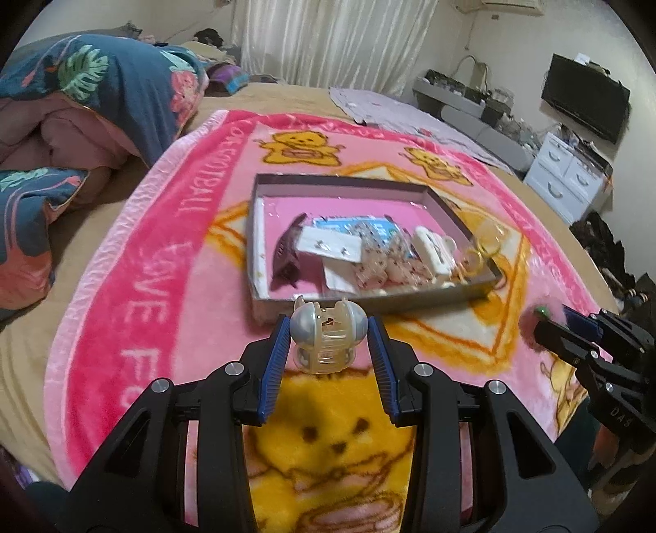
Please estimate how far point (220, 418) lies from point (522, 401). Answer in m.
Point (220, 418) and point (522, 401) sit about 0.302 m from each other.
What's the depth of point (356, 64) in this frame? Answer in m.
From where the picture was taken, point (356, 64) is about 2.097 m away.
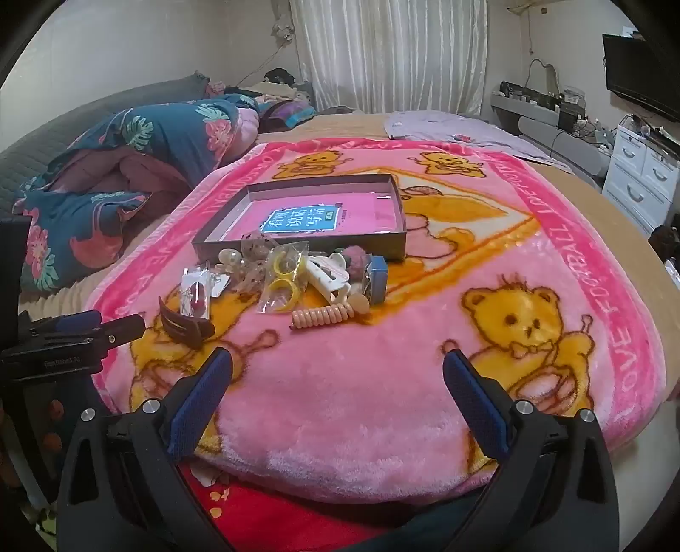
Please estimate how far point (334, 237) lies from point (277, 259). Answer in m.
Point (334, 237) and point (277, 259) sit about 0.072 m from each other.
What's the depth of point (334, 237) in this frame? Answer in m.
From where the picture was taken, point (334, 237) is about 0.307 m away.
